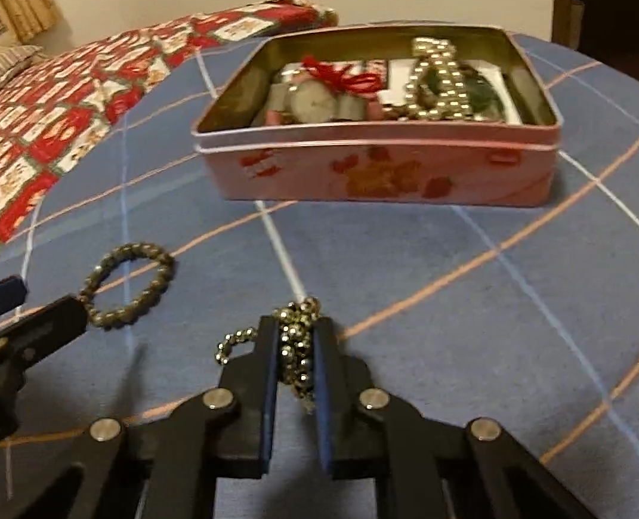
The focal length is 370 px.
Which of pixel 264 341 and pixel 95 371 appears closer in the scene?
pixel 264 341

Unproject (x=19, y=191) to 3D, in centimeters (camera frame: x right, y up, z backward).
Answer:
(-32.8, 7.0, -29.7)

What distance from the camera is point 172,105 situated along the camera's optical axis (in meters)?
0.30

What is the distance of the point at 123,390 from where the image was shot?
0.490 feet

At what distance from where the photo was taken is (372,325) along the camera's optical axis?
5.92 inches

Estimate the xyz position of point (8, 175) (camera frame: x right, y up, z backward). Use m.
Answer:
(-0.378, 0.097, -0.318)

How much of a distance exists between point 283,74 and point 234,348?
0.23 meters

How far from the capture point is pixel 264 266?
0.18 meters

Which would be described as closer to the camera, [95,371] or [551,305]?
[551,305]

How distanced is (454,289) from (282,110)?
138mm

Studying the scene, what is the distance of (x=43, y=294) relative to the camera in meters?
0.19

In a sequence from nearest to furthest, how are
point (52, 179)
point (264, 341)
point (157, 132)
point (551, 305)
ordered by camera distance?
1. point (264, 341)
2. point (551, 305)
3. point (157, 132)
4. point (52, 179)

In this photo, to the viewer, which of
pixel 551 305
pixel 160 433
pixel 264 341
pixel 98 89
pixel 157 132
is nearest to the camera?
pixel 160 433

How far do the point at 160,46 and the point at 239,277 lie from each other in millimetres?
432

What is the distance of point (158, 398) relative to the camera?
0.14 metres

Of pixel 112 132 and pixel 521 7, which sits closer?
pixel 112 132

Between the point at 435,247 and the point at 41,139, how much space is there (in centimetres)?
46.9

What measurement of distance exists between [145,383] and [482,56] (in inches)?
12.52

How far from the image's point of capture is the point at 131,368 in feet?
0.51

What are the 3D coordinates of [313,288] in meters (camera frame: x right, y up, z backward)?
(-0.003, -0.013, -0.167)

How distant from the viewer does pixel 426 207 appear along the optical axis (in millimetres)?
182

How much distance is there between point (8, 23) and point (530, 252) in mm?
2348

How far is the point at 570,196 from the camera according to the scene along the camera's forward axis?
167 mm
